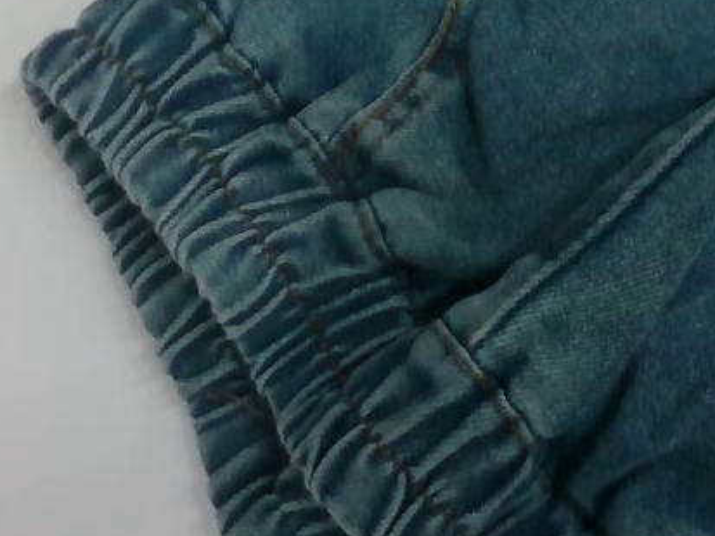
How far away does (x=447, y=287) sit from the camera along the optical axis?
240 mm

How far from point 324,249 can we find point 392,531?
0.063 m

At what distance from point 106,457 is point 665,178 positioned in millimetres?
144

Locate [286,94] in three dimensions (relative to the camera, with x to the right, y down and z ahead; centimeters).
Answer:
(-1.7, -4.2, 25.3)

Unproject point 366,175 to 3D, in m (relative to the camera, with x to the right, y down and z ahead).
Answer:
(0.002, -0.022, 0.247)

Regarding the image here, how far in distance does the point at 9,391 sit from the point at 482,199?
0.121m

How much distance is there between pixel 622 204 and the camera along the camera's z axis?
23.8 centimetres

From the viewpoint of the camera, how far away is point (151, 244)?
9.98 inches

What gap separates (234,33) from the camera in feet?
0.836

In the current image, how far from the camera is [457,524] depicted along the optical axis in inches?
8.82

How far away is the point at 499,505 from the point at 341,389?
4.1cm

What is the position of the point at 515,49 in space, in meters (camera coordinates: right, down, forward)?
(0.038, -0.053, 0.253)

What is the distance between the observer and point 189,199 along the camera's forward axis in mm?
243

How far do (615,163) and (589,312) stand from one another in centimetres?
3.8

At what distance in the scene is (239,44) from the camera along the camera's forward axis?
0.254 metres

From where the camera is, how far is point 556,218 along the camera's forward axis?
0.243 metres

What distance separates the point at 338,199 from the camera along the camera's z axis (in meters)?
0.245

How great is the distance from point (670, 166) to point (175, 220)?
0.113 m
